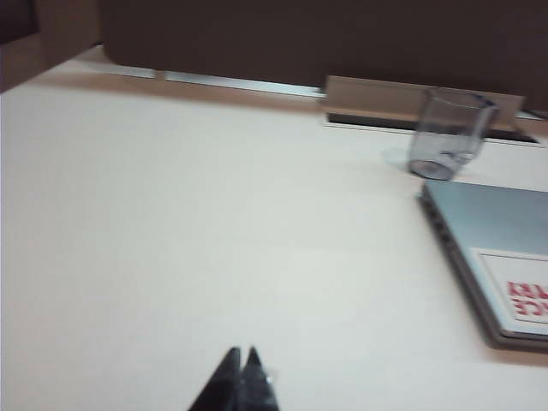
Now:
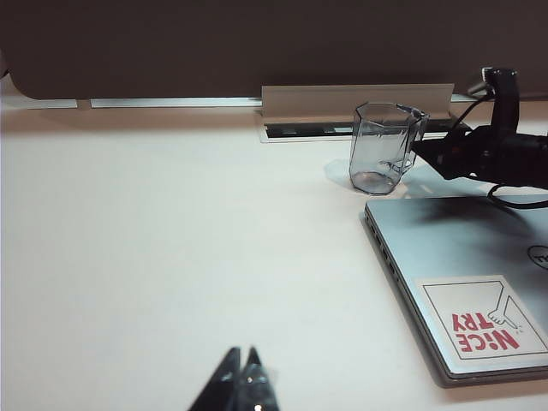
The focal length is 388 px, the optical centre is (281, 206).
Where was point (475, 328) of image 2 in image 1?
[532, 296]
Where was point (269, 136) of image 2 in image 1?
[330, 121]
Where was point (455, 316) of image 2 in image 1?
[511, 283]
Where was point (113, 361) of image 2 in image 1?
[168, 269]
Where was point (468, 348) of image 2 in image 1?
[524, 312]
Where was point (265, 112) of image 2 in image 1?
[327, 102]
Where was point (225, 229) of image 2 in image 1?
[281, 186]
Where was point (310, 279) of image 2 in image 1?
[361, 237]
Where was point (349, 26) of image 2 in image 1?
[422, 26]
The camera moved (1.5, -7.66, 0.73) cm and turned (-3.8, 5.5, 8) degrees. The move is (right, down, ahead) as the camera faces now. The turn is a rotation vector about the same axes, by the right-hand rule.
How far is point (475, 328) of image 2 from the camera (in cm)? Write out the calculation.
Match in image 1: (532, 296)
Lens distortion: small
Without the rotation = (532, 296) rotated by (3.8, -5.5, -8) degrees = (488, 234)
Disparity in y = 234 - 328 = -94 px
Pixels from centre = 234 - 206 = 28 px
Depth = (focal length * move down - pixels from centre * move ahead) / disparity = (388 * (-7.66) - 28 * 0.73) / (-94) = (-2972.08 - 20.44) / (-94) = -2992.52 / (-94) = 31.8 cm
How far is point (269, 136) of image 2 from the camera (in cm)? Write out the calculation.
Match in image 1: (330, 121)
Lens distortion: small
Without the rotation = (330, 121) rotated by (3.8, -5.5, -8) degrees = (279, 91)
Disparity in y = 91 - 136 = -45 px
Pixels from centre = 91 - 206 = -115 px
Depth = (focal length * move down - pixels from centre * move ahead) / disparity = (388 * (-7.66) - (-115) * 0.73) / (-45) = (-2972.08 - (-83.95)) / (-45) = -2888.13 / (-45) = 64.2 cm
